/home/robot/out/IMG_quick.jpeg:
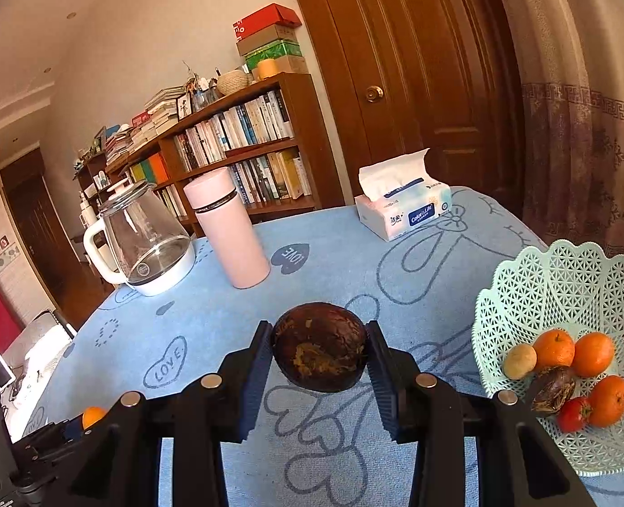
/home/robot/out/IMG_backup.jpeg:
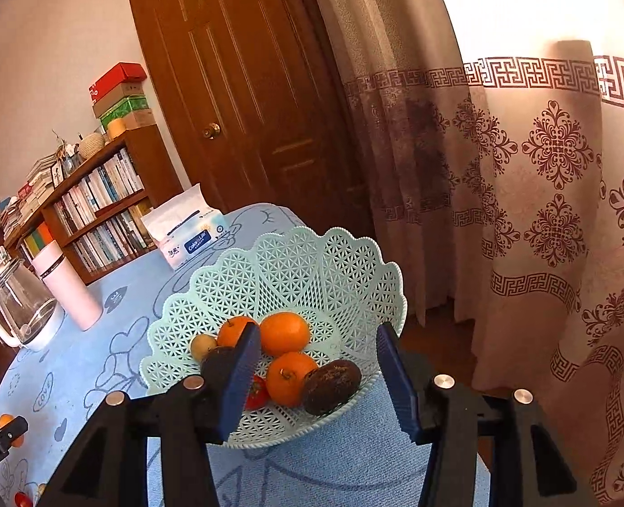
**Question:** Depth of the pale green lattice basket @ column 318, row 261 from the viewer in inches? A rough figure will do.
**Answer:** 10in.

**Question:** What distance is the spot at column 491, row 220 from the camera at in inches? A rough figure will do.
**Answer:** 20in.

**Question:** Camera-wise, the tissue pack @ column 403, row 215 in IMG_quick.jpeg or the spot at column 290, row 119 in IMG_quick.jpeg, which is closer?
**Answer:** The tissue pack @ column 403, row 215 in IMG_quick.jpeg.

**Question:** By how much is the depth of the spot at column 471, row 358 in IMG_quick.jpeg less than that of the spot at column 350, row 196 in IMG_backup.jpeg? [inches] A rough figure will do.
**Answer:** 40in.

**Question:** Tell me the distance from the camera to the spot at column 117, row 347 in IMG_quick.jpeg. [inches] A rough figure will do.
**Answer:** 13in.

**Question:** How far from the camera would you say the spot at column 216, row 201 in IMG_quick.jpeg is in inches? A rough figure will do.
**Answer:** 12in.

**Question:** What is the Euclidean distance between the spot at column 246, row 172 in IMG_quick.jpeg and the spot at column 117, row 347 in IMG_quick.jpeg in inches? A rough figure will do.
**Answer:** 41in.

